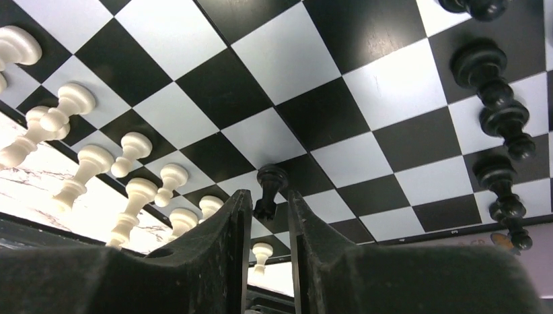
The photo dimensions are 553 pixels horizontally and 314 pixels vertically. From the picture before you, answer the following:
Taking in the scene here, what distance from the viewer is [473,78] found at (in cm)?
9.8

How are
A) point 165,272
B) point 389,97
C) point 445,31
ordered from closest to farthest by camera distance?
point 165,272, point 445,31, point 389,97

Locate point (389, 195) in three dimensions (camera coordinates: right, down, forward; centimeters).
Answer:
(6.3, 2.2, 16.2)

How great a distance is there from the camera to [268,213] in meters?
0.148

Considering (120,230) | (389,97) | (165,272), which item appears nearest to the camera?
(165,272)

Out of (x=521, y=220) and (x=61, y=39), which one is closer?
(x=61, y=39)

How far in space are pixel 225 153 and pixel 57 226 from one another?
26.0 cm

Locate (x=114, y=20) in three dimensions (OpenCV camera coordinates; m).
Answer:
(-0.063, -0.052, 0.112)

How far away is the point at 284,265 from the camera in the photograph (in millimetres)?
285

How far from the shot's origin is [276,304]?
1.225 feet

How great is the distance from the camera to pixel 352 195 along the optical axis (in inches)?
6.56

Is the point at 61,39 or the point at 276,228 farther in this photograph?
the point at 276,228

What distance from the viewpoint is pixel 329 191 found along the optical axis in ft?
0.550

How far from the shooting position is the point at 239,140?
0.487 ft

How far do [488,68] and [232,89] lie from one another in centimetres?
9.5

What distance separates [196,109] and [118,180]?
9.4 centimetres

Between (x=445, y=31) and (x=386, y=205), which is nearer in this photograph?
(x=445, y=31)

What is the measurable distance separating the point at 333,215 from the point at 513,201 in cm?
9.2

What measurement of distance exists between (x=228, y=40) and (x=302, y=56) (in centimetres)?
2.9

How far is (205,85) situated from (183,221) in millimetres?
112

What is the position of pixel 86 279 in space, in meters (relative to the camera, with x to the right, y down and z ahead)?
(-0.021, 0.013, 0.031)

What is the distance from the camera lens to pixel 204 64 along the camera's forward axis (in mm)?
120

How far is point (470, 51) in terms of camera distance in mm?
98
